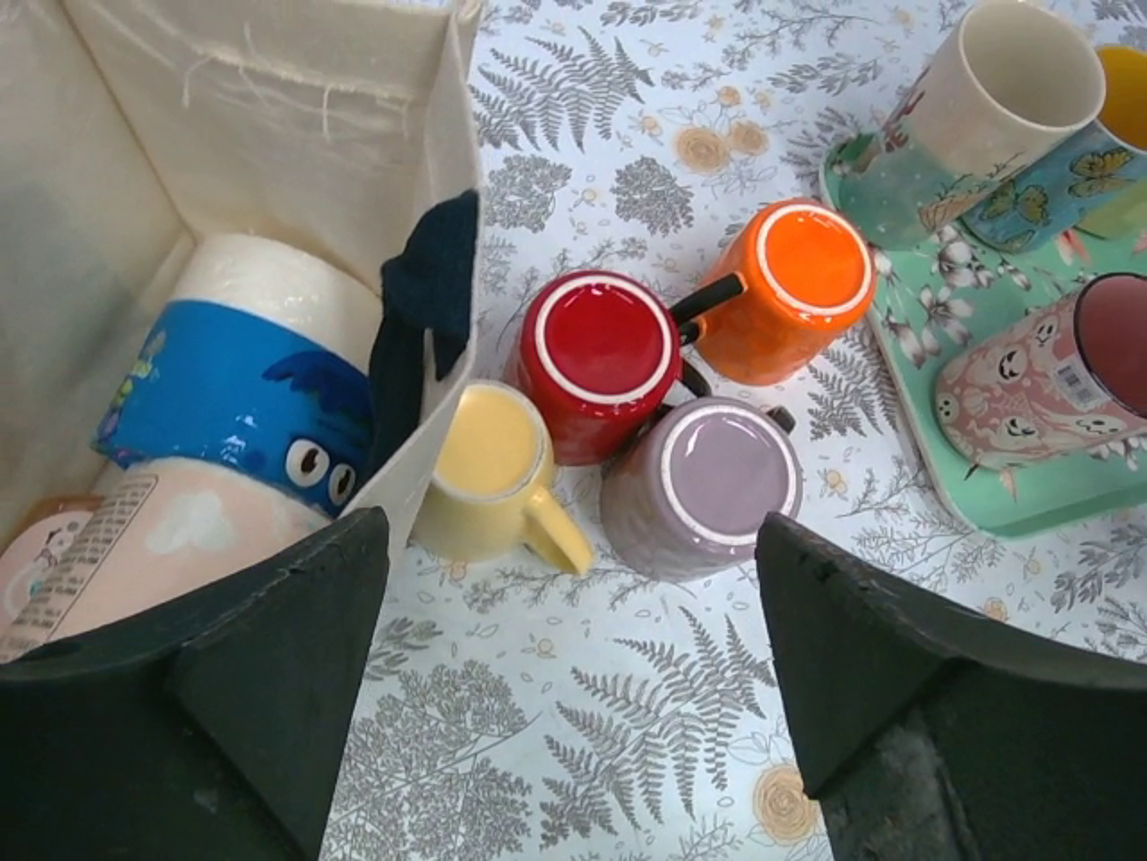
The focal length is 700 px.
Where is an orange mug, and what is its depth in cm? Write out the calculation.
Pixel: (794, 282)
Opposite edges: (710, 365), (850, 224)
Span in the image = √((850 − 710)² + (365 − 224)²) = 199 px
Physical span ≈ 11.6 cm
Distance = focal length × physical span ÷ span in the image = 700 × 11.6 ÷ 199 = 40.8 cm
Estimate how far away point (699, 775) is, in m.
0.379
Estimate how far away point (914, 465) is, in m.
0.462
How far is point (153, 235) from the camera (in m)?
0.319
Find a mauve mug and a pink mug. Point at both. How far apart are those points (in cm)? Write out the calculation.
Mauve mug: at (690, 494), depth ≈ 33.4 cm
Pink mug: at (1052, 386), depth ≈ 37.6 cm
Gap in the image plane ≈ 21.1 cm
Depth gap = 37.6 − 33.4 = 4.2 cm
Straight-line distance = √(gap in the image plane² + depth gap²) = √(21.1² + 4.2²) = 21.5 cm
